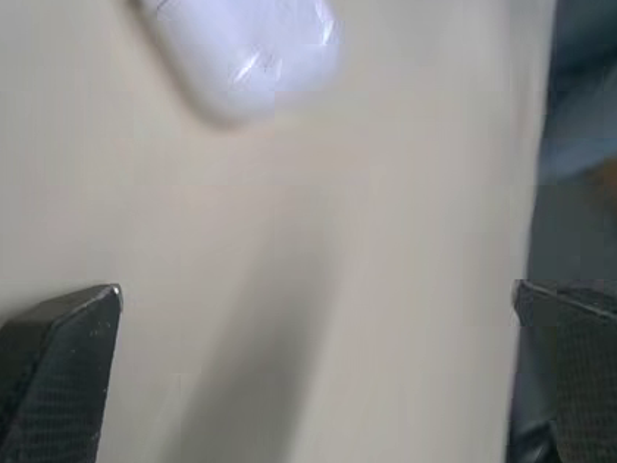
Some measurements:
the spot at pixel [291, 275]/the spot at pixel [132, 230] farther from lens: spot at pixel [291, 275]
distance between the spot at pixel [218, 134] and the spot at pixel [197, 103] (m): 0.008
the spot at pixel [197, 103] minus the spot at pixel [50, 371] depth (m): 0.062
